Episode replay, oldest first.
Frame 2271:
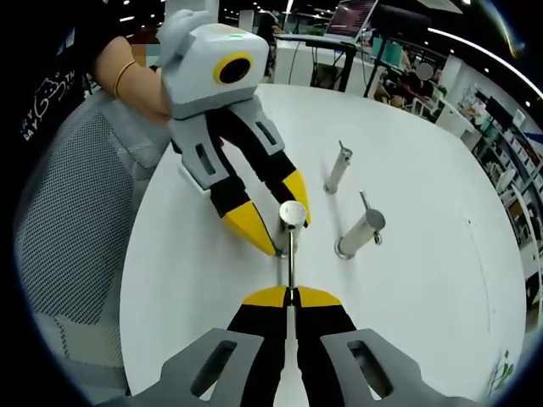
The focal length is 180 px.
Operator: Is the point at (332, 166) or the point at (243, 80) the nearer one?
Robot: The point at (243, 80)
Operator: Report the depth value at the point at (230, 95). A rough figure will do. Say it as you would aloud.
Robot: Twelve centimetres
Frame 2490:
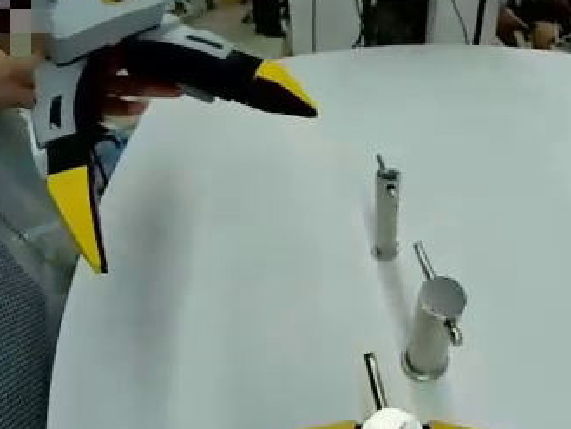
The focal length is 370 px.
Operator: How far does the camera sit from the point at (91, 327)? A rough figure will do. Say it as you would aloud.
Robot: Twenty-three centimetres
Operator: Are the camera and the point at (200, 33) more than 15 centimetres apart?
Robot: Yes
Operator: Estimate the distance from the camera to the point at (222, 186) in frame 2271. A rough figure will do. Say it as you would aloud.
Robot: Twelve centimetres
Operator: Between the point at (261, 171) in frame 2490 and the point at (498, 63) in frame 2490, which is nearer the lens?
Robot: The point at (261, 171) in frame 2490
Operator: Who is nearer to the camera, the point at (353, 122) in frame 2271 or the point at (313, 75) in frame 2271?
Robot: The point at (353, 122) in frame 2271
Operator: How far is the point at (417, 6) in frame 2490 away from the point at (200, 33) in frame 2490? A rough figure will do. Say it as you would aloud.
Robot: Sixty-seven centimetres
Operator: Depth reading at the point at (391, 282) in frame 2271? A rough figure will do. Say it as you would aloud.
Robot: Sixteen centimetres
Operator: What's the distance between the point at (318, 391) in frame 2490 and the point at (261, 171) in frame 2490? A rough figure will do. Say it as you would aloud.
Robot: Twenty centimetres
